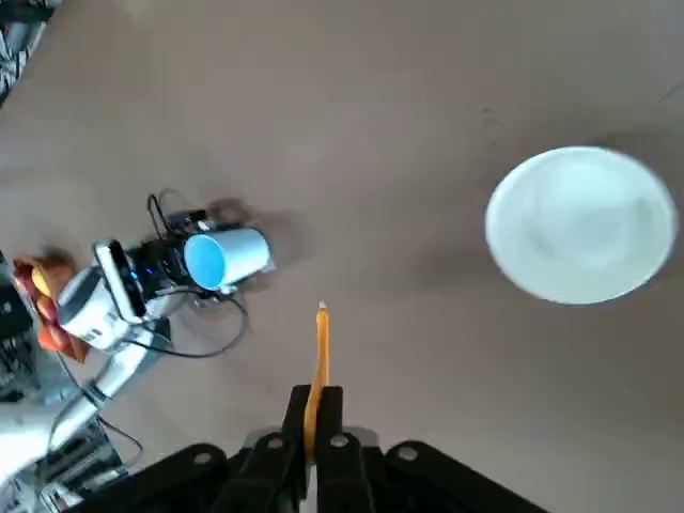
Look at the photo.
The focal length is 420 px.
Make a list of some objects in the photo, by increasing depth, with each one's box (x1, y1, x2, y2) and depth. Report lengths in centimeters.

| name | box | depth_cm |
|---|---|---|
| white plate | [485, 146, 678, 305] | 32.8 |
| red fruit | [47, 325, 71, 351] | 85.2 |
| red fruit | [36, 295, 58, 323] | 89.2 |
| yellow fruit | [31, 267, 51, 298] | 92.9 |
| red fruit | [13, 264, 40, 299] | 95.6 |
| wooden fruit bowl | [13, 254, 90, 362] | 96.4 |

